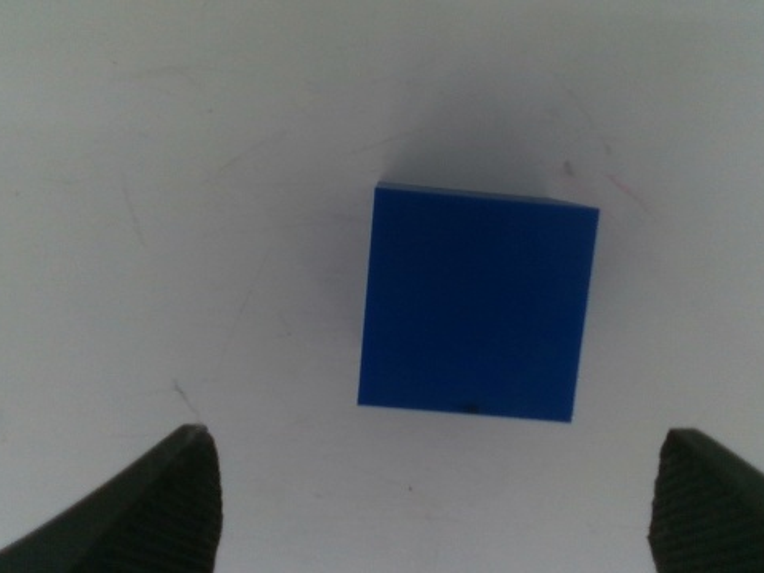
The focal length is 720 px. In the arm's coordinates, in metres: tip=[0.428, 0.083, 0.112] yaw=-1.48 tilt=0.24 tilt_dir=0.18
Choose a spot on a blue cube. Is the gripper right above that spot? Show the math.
Blue cube: pixel (478, 303)
Where the gripper would land: (433, 393)
Gap right in the image ≈ 0.011 m
Gap up in the image ≈ 0.022 m
Image right, in the arm's axes = (cos(yaw), sin(yaw)) = (cos(-1.48), sin(-1.48)) = (0.091, -0.996)
Image up, in the arm's axes = (-sin(yaw), cos(yaw)) = (0.996, 0.091)
Move = gap right × image right + gap up × image up = 0.011 × (0.091, -0.996) + 0.022 × (0.996, 0.091) = (0.023, -0.009) m
Target = tip + move = (0.428, 0.083) + (0.023, -0.009) = (0.451, 0.074) m
Length of the move = √(0.023² + (-0.009)²) = 0.025 m
Lined up (within 0.02 m)? 0.025 ≥ 0.02, so no
